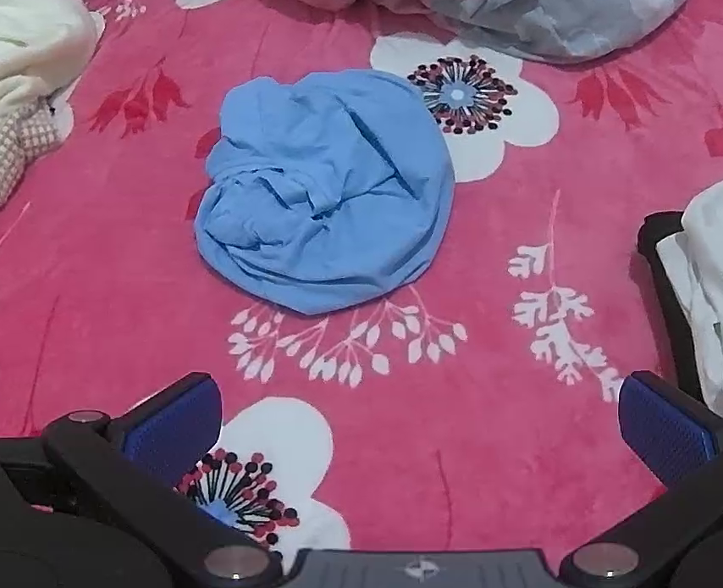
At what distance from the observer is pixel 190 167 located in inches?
27.27

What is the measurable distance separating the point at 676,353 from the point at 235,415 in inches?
15.36

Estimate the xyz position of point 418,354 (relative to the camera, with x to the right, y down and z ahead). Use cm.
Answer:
(5.0, 5.4, 57.1)

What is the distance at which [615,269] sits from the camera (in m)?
0.603

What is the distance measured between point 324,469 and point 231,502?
0.084 metres

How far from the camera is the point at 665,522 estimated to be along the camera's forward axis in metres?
0.066

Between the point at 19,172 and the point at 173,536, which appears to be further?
the point at 19,172

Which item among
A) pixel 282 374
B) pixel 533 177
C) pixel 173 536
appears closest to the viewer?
pixel 173 536

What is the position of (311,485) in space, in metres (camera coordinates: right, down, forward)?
(-0.043, 0.159, 0.517)

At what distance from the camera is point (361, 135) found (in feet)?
2.087

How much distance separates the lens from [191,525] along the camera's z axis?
7.0 cm

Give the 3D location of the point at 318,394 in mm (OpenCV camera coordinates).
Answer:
(-38, 87, 557)

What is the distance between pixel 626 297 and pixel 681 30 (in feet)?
1.541

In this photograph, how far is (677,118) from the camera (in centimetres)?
70.2

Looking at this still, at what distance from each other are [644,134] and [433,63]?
27.2 cm

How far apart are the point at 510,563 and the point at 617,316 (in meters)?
0.562

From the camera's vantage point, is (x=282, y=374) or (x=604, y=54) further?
(x=604, y=54)

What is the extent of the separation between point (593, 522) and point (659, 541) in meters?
0.479

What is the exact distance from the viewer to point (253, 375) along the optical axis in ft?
1.868

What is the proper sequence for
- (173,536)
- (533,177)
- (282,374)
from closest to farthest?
(173,536)
(282,374)
(533,177)

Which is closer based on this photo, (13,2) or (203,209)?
(203,209)

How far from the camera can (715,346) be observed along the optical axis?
47.3 centimetres

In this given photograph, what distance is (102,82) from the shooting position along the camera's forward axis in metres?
0.774
